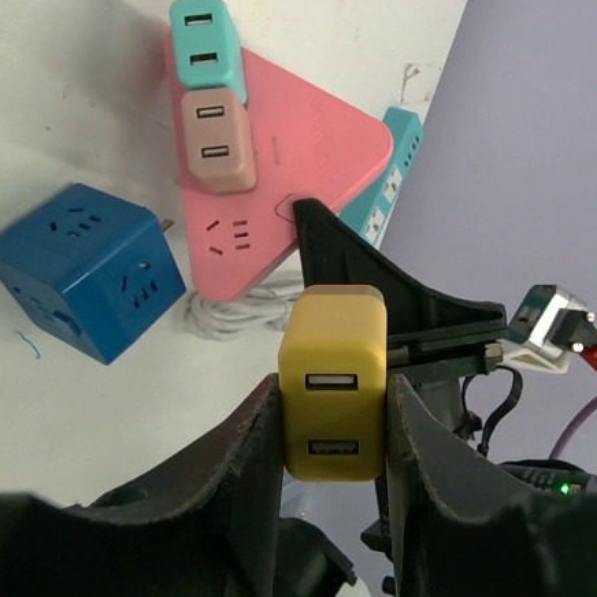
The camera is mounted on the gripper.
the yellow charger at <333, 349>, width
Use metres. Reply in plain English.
The span of the yellow charger at <333, 349> from edge to edge is 0.025 m.
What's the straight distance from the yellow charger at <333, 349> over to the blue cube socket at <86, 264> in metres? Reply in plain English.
Straight-line distance, the yellow charger at <333, 349> to the blue cube socket at <86, 264>: 0.163 m.
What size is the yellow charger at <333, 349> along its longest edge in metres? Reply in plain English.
Based on the photo, the length of the yellow charger at <333, 349> is estimated at 0.051 m.
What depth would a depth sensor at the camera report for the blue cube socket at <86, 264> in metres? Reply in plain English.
The blue cube socket at <86, 264> appears at a camera distance of 0.234 m.
